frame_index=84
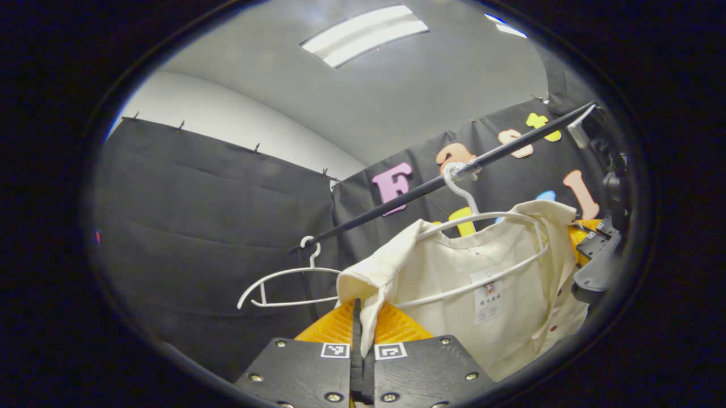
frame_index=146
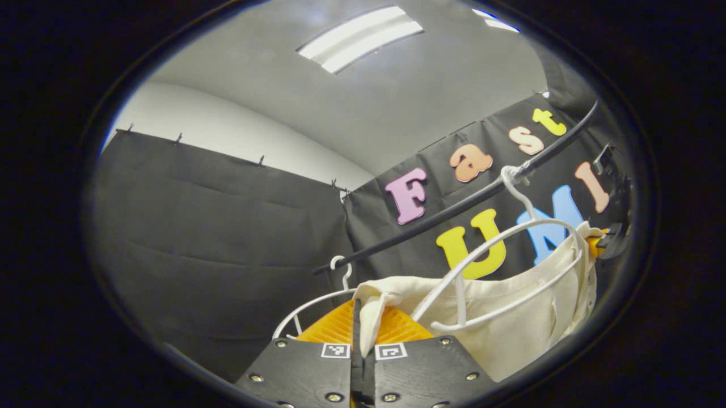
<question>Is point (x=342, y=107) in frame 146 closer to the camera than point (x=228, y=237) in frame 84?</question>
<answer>no</answer>
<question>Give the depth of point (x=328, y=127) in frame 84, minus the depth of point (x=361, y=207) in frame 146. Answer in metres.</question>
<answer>0.99m</answer>
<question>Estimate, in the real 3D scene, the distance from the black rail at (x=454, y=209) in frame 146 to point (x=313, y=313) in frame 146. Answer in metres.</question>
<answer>0.84m</answer>
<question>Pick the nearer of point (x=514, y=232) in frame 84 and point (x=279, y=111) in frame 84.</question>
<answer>point (x=514, y=232) in frame 84</answer>
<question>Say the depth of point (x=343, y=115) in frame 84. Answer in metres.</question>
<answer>2.15m</answer>
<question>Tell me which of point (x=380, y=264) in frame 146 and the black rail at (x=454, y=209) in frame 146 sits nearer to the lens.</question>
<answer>the black rail at (x=454, y=209) in frame 146</answer>
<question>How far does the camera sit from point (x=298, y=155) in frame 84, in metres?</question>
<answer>1.81m</answer>
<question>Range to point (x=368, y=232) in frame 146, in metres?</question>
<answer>1.22m</answer>
